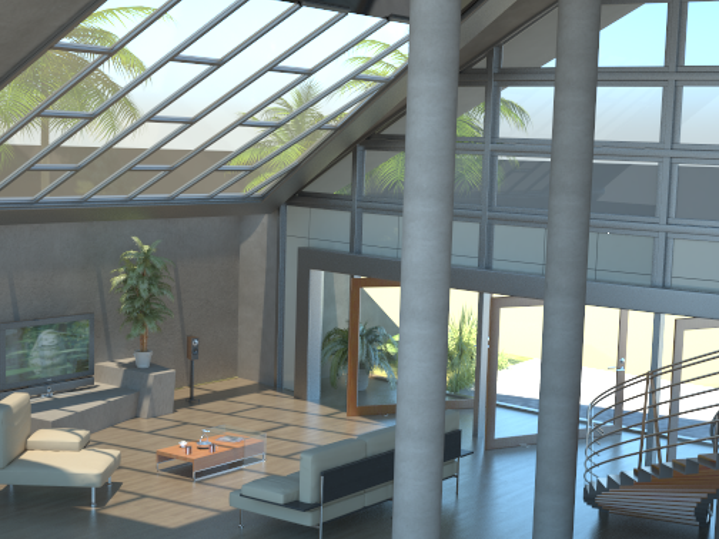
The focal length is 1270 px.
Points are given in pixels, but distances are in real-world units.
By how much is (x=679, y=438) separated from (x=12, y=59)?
8.44 m

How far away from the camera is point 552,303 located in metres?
11.4

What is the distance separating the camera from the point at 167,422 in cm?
1720

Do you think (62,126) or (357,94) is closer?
(62,126)

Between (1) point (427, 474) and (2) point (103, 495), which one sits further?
(2) point (103, 495)

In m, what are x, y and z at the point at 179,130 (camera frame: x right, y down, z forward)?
(-2.11, -1.63, 14.99)

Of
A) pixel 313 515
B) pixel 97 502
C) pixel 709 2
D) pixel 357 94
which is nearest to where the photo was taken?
pixel 313 515

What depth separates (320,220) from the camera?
18.9m

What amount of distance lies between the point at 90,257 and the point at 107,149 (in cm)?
356

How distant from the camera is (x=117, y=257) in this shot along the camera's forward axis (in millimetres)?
18315

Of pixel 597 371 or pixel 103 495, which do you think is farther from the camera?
pixel 597 371

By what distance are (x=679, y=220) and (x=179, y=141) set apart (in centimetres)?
606

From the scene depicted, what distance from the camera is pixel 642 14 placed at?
1498 cm

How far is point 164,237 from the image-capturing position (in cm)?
1902

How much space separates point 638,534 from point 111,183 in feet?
25.3

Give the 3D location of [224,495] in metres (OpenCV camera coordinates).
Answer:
(-1.46, 2.46, 13.75)

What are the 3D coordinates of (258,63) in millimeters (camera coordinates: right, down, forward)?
(-1095, -2250, 13957)

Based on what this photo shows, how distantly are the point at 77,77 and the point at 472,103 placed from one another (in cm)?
589

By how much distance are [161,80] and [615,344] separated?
7.25m

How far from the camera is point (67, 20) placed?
11516 millimetres

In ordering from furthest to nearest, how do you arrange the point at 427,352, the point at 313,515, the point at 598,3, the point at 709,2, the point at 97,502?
1. the point at 709,2
2. the point at 97,502
3. the point at 313,515
4. the point at 598,3
5. the point at 427,352

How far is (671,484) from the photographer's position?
10392 mm

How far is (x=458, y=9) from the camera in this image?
9.36m
